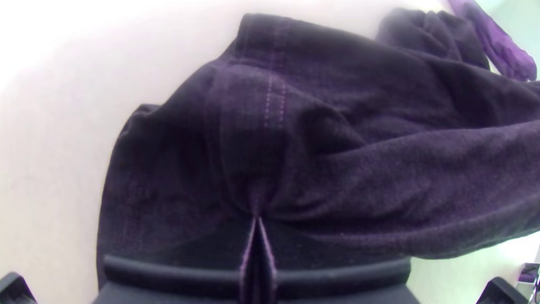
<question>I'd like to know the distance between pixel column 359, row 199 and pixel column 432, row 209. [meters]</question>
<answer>0.06 m.</answer>
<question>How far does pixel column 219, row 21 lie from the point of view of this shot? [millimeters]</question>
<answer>153 mm.</answer>
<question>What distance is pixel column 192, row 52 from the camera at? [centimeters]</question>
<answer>14 cm.</answer>
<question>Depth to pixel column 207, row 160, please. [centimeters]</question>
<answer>12 cm.</answer>
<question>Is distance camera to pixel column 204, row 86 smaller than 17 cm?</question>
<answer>Yep.</answer>
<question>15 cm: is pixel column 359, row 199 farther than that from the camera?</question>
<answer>Nope.</answer>
